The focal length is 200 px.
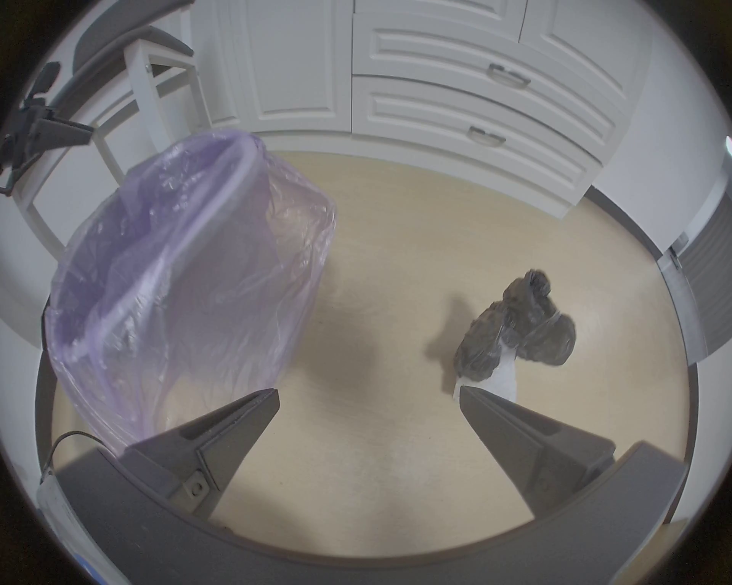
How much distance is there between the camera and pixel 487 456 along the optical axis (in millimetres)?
204

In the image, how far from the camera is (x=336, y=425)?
23.1cm

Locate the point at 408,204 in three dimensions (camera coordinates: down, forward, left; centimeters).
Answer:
(-22.3, 46.4, -10.9)

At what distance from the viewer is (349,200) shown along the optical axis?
46.1cm

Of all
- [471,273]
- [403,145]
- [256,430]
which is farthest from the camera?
[403,145]

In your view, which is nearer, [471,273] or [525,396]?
[525,396]

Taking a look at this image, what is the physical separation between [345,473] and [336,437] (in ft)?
0.167

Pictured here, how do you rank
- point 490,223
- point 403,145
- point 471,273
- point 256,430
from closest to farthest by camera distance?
1. point 256,430
2. point 471,273
3. point 490,223
4. point 403,145

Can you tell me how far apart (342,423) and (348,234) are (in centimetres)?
34.0

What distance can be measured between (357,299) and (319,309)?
6.4 centimetres

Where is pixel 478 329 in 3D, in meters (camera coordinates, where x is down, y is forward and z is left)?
(0.043, 0.215, -0.135)

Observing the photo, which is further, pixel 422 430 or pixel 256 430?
pixel 422 430

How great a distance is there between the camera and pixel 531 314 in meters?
0.160

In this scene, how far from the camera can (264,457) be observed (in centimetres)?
19.7

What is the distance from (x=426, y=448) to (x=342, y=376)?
0.153 meters

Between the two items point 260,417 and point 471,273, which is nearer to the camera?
point 260,417

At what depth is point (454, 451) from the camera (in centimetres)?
21.2

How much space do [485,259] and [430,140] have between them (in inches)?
15.53

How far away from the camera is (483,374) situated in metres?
0.195

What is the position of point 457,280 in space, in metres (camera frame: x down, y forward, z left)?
(-0.024, 0.354, -0.175)

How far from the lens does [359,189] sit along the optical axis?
19.24 inches

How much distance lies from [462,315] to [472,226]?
0.836 feet

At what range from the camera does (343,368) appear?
0.890 feet
